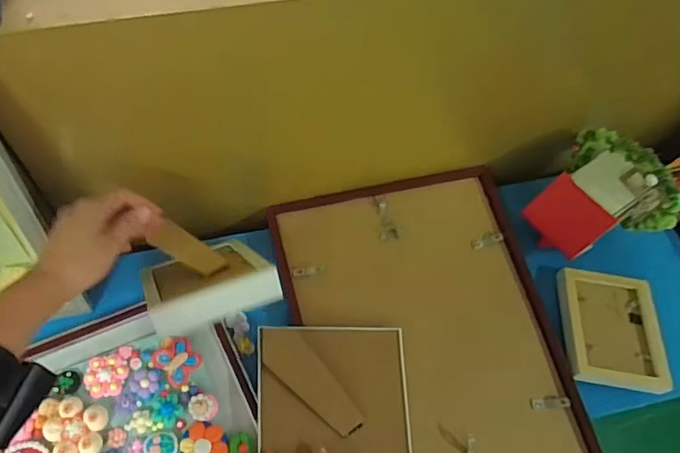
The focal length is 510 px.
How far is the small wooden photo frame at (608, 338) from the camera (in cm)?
64.9
